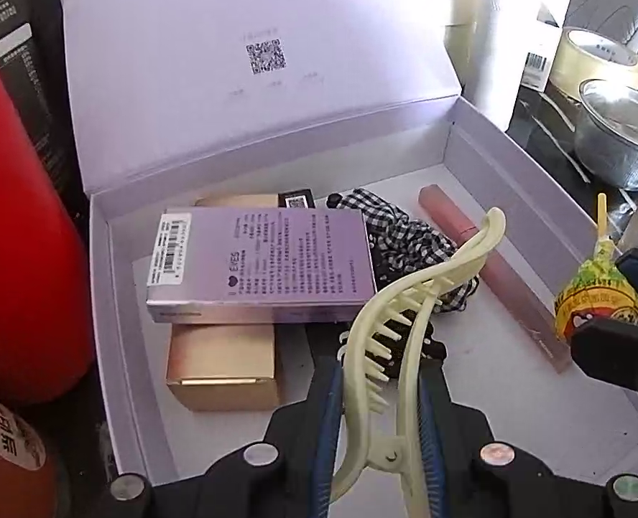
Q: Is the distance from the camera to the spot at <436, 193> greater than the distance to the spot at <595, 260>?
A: Yes
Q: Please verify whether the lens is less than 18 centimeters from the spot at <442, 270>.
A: Yes
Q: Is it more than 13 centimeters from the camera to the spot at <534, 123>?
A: Yes
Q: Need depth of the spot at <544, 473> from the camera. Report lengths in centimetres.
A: Approx. 6.7 centimeters
